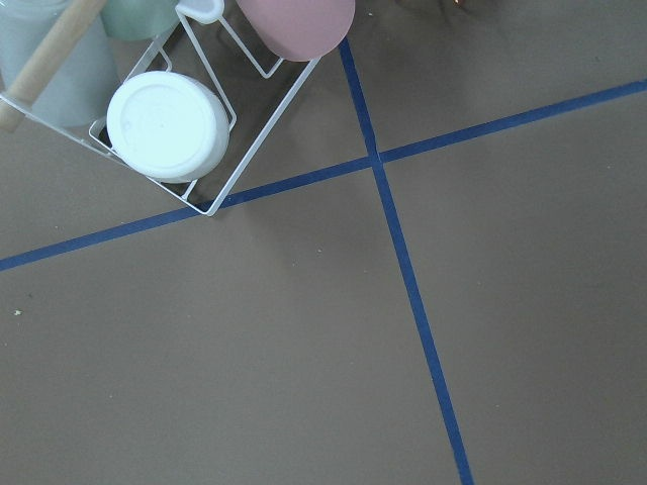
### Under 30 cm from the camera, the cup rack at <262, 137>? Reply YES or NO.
NO

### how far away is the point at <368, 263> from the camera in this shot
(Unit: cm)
40.8 cm

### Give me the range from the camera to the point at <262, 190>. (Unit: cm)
41.7 cm

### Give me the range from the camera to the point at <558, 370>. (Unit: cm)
39.3 cm

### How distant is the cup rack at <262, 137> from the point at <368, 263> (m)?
0.145 m

